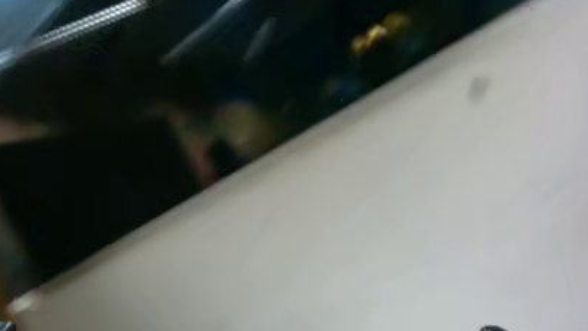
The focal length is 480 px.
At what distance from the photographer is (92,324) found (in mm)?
896

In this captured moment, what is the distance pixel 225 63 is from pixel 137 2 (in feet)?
0.97

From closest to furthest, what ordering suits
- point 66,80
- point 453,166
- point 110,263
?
point 453,166 → point 110,263 → point 66,80

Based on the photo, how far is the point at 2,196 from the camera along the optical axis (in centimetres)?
115.9

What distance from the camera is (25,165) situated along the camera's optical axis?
1120 millimetres

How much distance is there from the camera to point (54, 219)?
3.546 ft

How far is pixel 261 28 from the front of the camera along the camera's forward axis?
0.85 meters

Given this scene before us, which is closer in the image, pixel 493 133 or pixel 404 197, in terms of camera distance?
pixel 493 133

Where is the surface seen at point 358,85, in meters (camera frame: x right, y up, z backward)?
(0.093, 0.119, -0.720)

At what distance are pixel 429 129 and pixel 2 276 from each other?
101.5 cm

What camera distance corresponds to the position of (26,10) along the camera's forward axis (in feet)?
3.66

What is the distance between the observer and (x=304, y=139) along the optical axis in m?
0.68

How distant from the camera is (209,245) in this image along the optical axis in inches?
29.98

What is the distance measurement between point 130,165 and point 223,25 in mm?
347

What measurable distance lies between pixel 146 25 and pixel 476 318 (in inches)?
32.73

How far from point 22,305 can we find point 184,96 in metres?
0.59

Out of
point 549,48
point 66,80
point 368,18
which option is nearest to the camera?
point 549,48

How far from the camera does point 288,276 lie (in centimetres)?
72.0

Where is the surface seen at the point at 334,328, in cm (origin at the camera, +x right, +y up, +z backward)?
(5.9, -24.4, -71.1)

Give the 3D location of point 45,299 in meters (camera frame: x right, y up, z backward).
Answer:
(-0.520, -0.281, -0.936)

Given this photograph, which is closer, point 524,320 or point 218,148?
point 524,320

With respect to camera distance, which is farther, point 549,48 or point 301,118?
point 301,118

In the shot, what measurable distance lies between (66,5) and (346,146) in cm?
83.3
